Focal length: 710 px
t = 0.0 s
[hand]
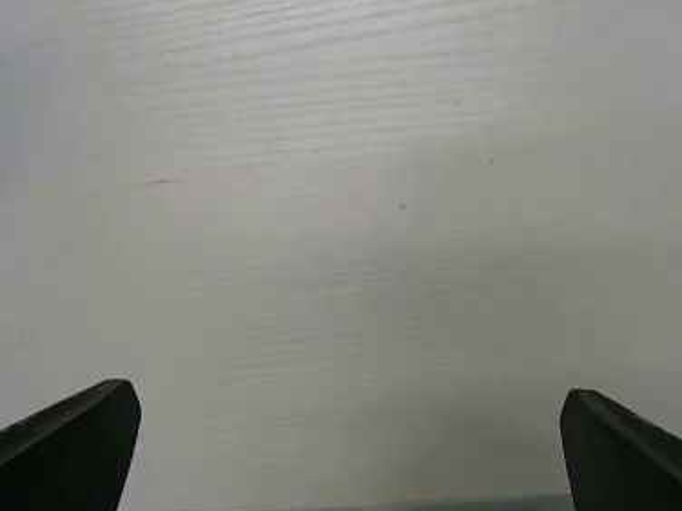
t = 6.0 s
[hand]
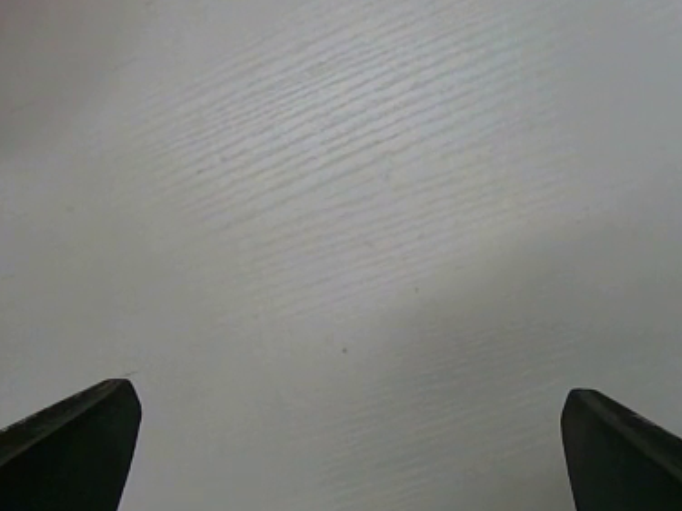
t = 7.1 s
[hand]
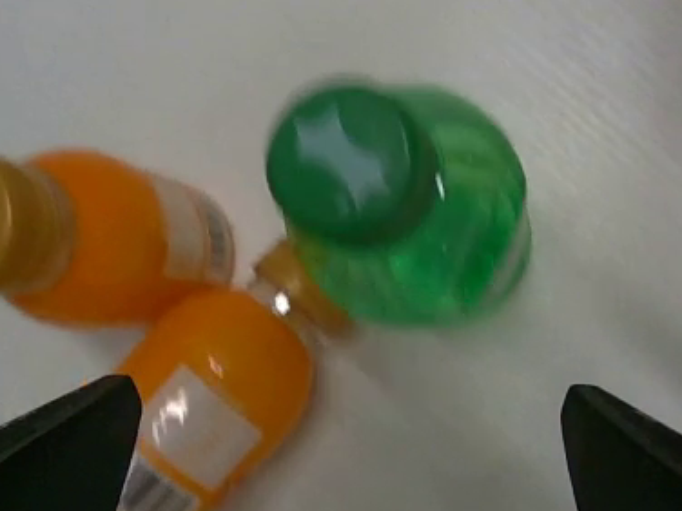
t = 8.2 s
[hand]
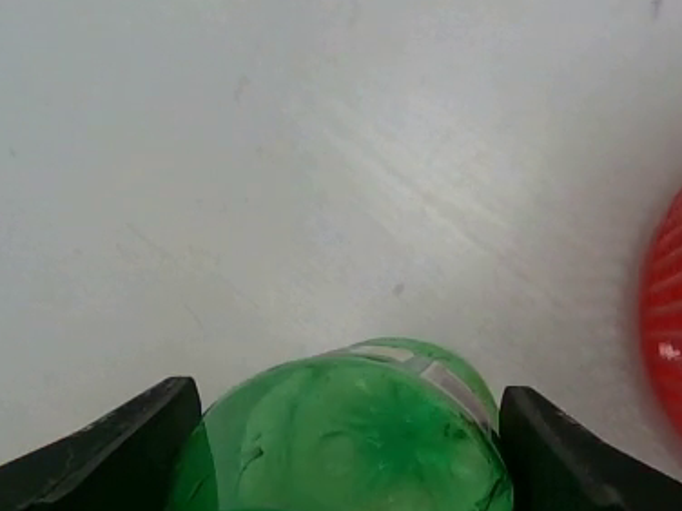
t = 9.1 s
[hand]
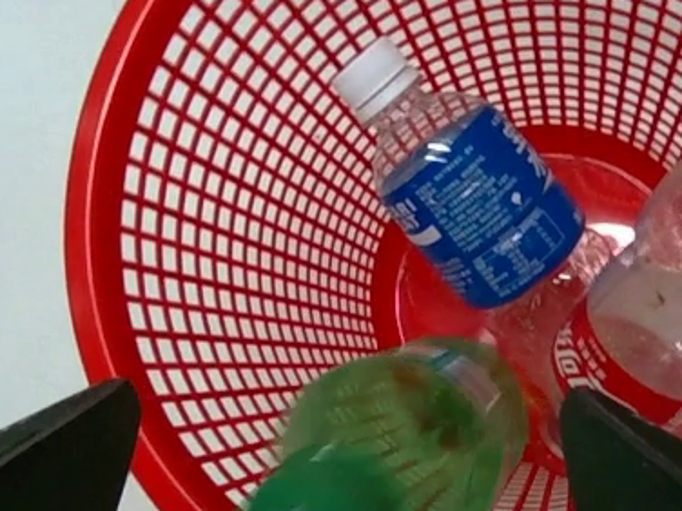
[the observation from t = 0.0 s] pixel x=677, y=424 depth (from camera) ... 11.7 inches
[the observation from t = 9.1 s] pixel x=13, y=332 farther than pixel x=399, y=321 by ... 4.6 inches
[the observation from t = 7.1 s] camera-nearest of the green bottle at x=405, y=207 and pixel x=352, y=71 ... the green bottle at x=405, y=207
